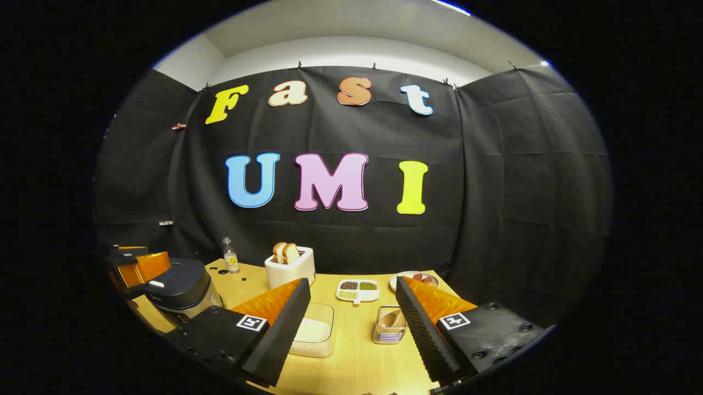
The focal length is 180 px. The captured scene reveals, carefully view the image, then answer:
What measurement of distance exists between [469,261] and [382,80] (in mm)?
1396

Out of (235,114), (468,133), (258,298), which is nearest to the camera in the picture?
(258,298)

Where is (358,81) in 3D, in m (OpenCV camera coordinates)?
(0.032, -0.837, 0.840)

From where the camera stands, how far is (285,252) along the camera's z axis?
0.543m

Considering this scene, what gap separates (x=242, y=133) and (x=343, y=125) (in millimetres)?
551

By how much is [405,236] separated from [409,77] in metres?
1.229

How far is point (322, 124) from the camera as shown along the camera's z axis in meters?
0.819

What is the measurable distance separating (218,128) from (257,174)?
43.3 cm

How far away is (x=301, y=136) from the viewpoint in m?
0.809

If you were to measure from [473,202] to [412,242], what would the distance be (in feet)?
1.543

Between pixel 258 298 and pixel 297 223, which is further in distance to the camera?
pixel 297 223

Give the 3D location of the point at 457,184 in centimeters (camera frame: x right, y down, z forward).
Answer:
(64.4, -12.4, 94.6)

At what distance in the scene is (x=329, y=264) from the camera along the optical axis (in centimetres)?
85.3

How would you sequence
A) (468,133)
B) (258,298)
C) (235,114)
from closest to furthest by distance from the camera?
(258,298)
(235,114)
(468,133)

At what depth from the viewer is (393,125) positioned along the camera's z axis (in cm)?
88.6

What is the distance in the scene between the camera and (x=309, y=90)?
791 mm

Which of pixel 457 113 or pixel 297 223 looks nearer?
pixel 297 223

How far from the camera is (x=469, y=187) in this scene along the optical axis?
0.921m

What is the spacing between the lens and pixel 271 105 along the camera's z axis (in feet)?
2.508

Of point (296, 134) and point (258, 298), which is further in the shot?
point (296, 134)

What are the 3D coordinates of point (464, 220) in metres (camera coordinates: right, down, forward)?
(0.690, 0.133, 0.928)

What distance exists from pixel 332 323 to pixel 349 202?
61.4cm

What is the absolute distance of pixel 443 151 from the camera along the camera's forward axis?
93.3 cm
